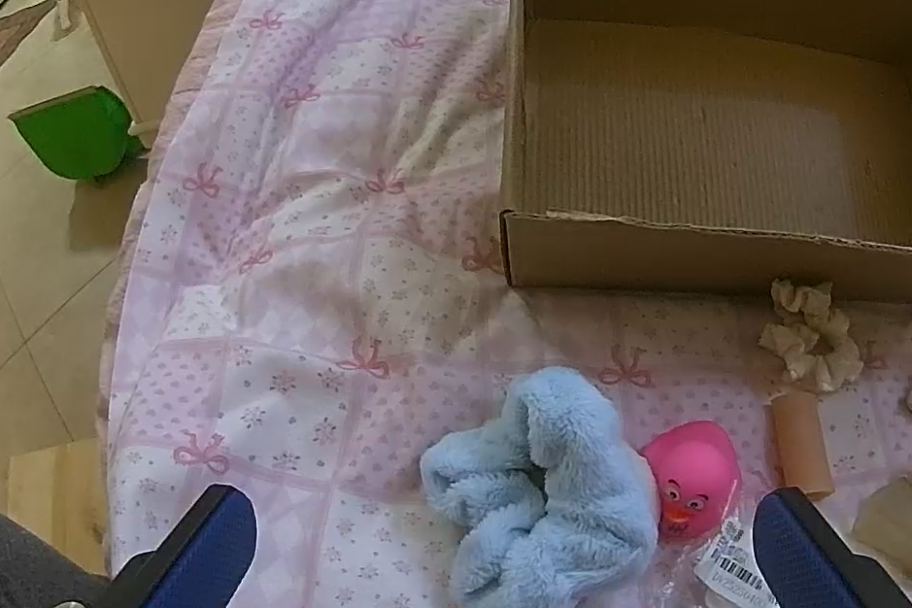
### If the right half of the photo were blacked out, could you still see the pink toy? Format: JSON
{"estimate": "no"}

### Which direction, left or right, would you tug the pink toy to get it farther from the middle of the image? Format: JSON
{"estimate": "right"}

